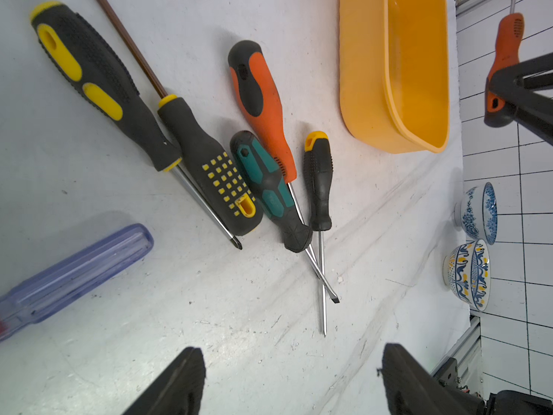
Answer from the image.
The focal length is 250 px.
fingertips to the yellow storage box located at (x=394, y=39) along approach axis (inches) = 15.0
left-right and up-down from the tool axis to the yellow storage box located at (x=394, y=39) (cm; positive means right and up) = +16.7, +13.2
